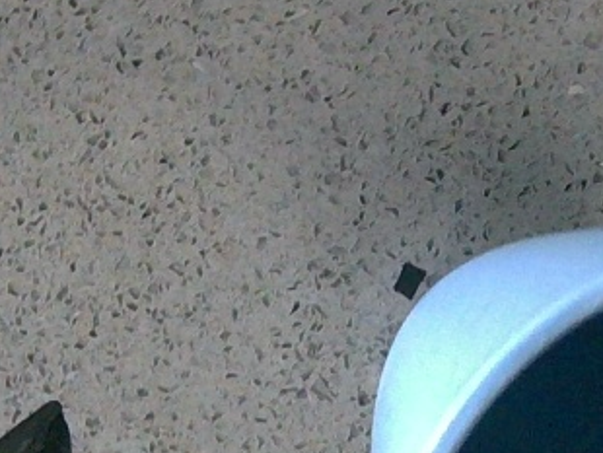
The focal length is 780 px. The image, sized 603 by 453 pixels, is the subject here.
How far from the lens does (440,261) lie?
0.588 ft

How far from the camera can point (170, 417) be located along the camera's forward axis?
18.1cm

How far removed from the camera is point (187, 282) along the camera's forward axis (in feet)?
0.595

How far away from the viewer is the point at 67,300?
182 mm

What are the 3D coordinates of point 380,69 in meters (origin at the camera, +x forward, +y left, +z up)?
(0.181, -0.018, 0.036)

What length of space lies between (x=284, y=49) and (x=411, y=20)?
0.098 feet

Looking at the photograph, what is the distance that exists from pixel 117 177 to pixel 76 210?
12mm

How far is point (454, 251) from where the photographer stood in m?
0.179

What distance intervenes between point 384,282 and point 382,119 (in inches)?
1.48

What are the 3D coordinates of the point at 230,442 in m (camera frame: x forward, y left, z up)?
(0.180, 0.017, -0.051)

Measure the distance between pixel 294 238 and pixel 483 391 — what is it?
0.381 ft

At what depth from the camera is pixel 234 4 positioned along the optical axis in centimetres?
18.2

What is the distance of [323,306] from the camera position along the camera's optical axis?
180 mm

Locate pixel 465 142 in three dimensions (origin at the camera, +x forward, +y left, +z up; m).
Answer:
(0.180, -0.038, 0.019)

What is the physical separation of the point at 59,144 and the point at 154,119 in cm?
2.3

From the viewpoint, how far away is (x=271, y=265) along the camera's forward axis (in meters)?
0.181

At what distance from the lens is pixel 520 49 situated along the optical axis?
18.0 cm
